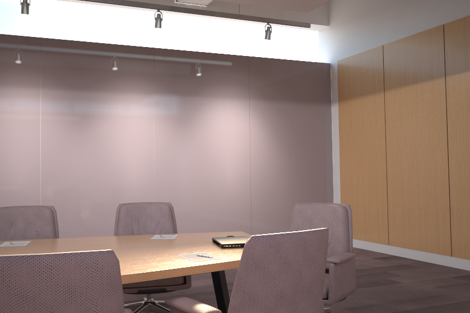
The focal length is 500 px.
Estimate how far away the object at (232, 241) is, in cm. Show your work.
Edge pixels: (212, 239), (249, 238)
Actual span ≈ 23.2 cm
Span in pixels = sqrt((249 - 212)^2 + (239 - 238)^2) = 37 px
Depth = focal length * actual span / span in pixels = 500 * 23.2 / 37 = 313.5 cm
